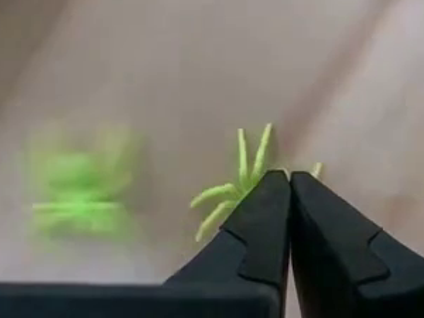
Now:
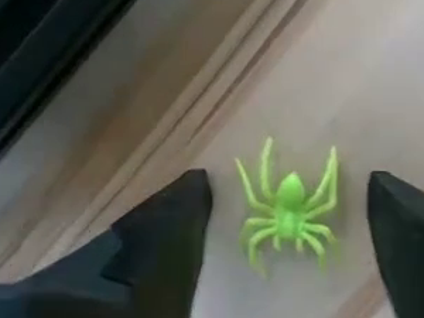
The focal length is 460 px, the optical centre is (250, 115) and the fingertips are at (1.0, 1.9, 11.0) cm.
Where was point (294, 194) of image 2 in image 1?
[83, 174]
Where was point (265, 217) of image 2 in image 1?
[53, 201]
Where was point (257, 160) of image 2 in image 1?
[44, 146]
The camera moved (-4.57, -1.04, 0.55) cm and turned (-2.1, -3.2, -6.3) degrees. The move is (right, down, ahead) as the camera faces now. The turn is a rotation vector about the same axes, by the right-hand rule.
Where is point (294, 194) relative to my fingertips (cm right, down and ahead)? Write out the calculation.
Same point in image 1: (83, 174)
Lens distortion: small
Corrected for the turn = (83, 174) rotated by (2.1, 3.2, 6.3) degrees = (108, 139)
Disparity in x = 108 - 294 = -186 px
Pixels from centre = 108 - 250 = -142 px
Depth = (focal length · move right - pixels from centre · move ahead) / disparity = (460 · (-4.57) - (-142) · 0.55) / (-186) = (-2102.2 - (-78.1)) / (-186) = -2024.1 / (-186) = 10.9 cm
Right of the camera = (x - centre x) · depth / focal length = (294 - 250) · 10.9 / 460 = 1.0 cm
Down from the camera = (y - centre y) · depth / focal length = (194 - 115) · 10.9 / 460 = 1.9 cm
Offset = (right, down, depth) - fingertips = (1.0, 1.9, 10.9) - (1.0, 1.9, 11.0) = (0.0, 0.0, -0.1) cm
Between the fingers? yes
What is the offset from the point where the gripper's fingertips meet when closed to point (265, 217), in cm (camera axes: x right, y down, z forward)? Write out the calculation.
Same point in image 1: (53, 201)
Lens distortion: small
Corrected for the turn = (53, 201) rotated by (2.1, 3.2, 6.3) degrees = (77, 162)
Disparity in x = 77 - 265 = -188 px
Pixels from centre = 77 - 250 = -173 px
Depth = (focal length · move right - pixels from centre · move ahead) / disparity = (460 · (-4.57) - (-173) · 0.55) / (-188) = (-2102.2 - (-95.15)) / (-188) = -2007.05 / (-188) = 10.7 cm
Right of the camera = (x - centre x) · depth / focal length = (265 - 250) · 10.7 / 460 = 0.3 cm
Down from the camera = (y - centre y) · depth / focal length = (217 - 115) · 10.7 / 460 = 2.4 cm
Offset = (right, down, depth) - fingertips = (0.3, 2.4, 10.7) - (1.0, 1.9, 11.0) = (-0.7, 0.5, -0.3) cm
Between the fingers? yes
